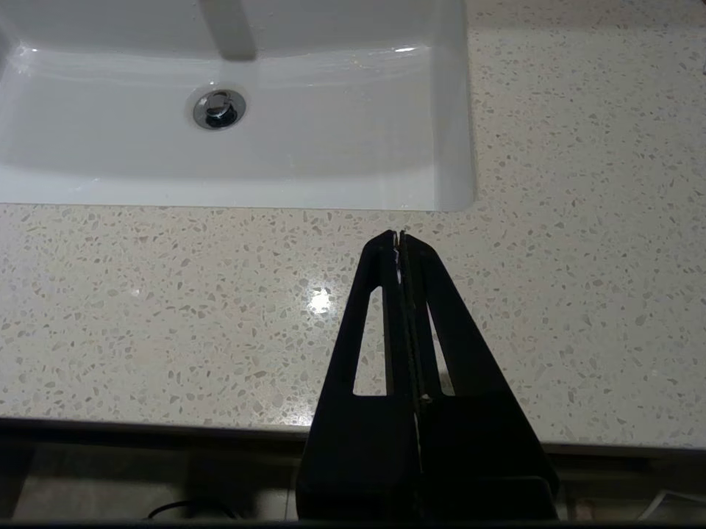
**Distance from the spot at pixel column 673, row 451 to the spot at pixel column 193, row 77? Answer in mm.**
Around 530 millimetres.

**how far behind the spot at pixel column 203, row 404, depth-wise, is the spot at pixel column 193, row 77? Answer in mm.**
Around 306 millimetres.

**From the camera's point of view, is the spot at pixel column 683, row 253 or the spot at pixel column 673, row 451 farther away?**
The spot at pixel column 683, row 253.

